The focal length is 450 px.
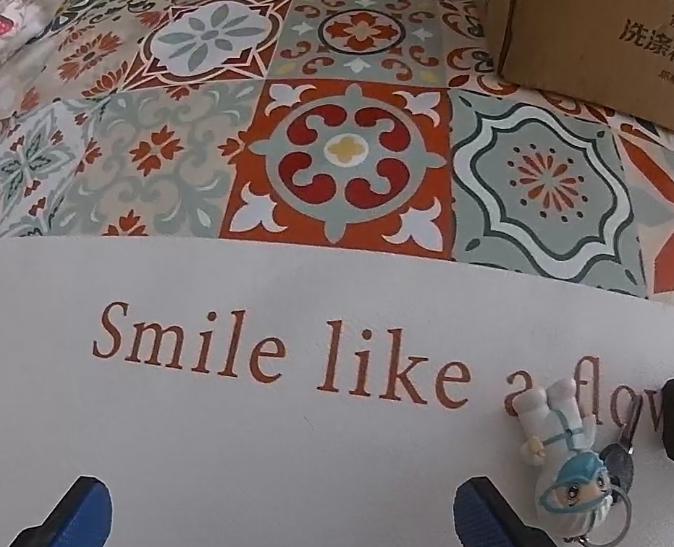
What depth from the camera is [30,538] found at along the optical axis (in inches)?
2.48

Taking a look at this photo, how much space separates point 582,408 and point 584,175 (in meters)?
0.11

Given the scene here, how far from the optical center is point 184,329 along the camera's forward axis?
162 millimetres

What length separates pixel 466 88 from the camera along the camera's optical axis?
210mm

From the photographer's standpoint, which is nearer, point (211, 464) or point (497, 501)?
point (497, 501)

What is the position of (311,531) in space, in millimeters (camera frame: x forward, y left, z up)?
(129, 7, -85)

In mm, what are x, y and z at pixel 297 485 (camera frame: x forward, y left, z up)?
(136, 12, -71)

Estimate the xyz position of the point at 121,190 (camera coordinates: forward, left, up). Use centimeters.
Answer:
(19.5, 10.1, 4.4)

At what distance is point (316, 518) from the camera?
131mm

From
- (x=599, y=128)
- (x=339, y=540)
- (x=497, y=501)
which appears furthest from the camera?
(x=599, y=128)

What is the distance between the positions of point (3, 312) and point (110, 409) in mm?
85

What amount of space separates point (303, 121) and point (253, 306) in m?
0.10

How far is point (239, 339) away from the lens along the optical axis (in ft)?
0.52

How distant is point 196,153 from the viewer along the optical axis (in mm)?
200

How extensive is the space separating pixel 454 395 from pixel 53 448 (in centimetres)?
15.8

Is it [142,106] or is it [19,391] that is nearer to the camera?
[19,391]

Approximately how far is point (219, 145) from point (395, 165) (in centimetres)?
8.1

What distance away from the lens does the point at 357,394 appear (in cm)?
14.9

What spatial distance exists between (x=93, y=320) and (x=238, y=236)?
0.232 ft

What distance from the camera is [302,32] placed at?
0.782 ft

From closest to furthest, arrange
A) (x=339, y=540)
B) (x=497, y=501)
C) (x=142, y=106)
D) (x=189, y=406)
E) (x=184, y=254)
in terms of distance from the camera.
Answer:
(x=497, y=501) → (x=339, y=540) → (x=189, y=406) → (x=184, y=254) → (x=142, y=106)

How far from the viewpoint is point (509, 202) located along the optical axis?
18.0 cm

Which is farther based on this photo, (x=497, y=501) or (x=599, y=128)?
(x=599, y=128)
